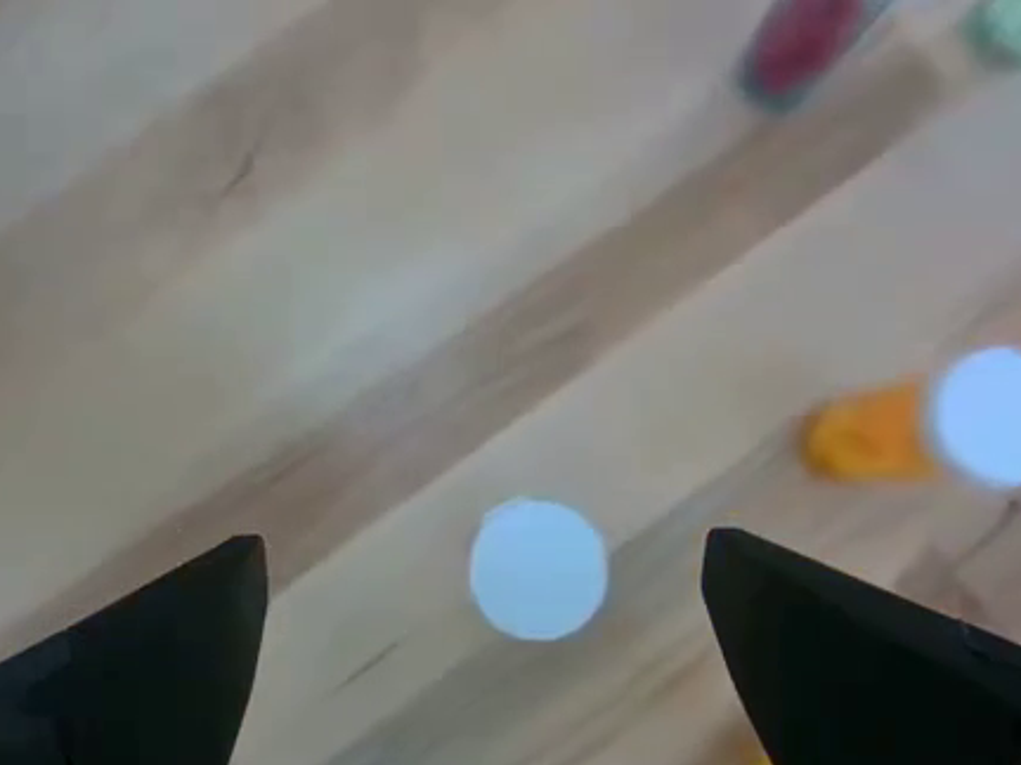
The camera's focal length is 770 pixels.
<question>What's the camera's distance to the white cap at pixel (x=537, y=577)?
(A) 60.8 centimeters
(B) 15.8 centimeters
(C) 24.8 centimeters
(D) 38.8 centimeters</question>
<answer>B</answer>
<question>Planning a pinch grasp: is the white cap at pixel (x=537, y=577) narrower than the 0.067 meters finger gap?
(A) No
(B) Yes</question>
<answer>B</answer>
